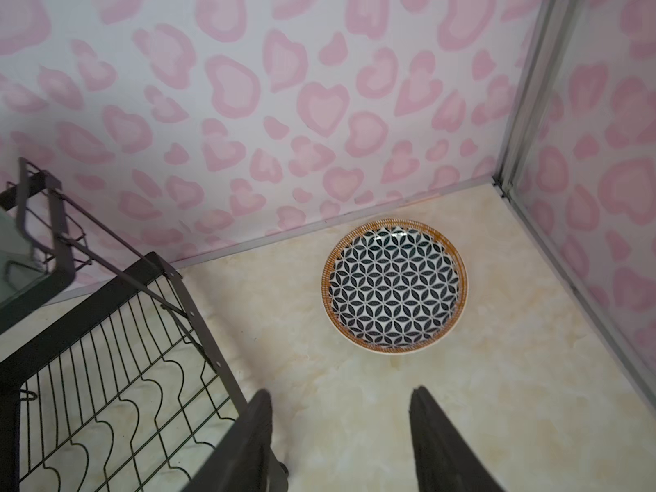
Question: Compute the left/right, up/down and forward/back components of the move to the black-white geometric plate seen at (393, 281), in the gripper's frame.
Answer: right by 83 mm, then down by 142 mm, then forward by 292 mm

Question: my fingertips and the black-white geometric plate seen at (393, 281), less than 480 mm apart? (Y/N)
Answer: Y

